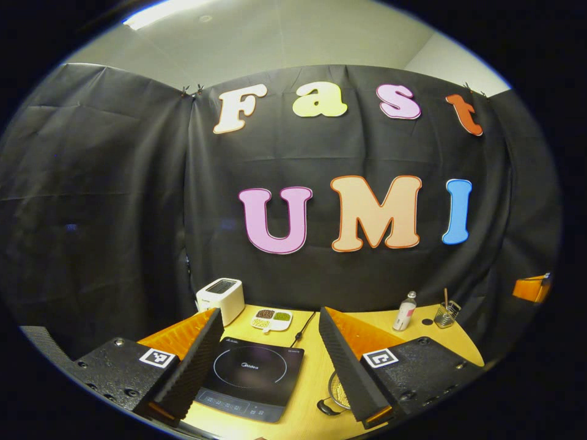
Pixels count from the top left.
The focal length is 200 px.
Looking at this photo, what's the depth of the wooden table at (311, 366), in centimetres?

41.8 centimetres

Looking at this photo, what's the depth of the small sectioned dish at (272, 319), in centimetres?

68.6 centimetres

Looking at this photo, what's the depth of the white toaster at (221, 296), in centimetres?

63.2 centimetres

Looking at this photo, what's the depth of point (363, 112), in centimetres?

65.0 centimetres

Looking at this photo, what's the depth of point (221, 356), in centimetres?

40.1 centimetres

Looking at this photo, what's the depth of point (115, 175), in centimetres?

52.7 centimetres

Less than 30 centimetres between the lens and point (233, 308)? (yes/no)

No

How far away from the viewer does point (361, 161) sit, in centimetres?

66.7 centimetres

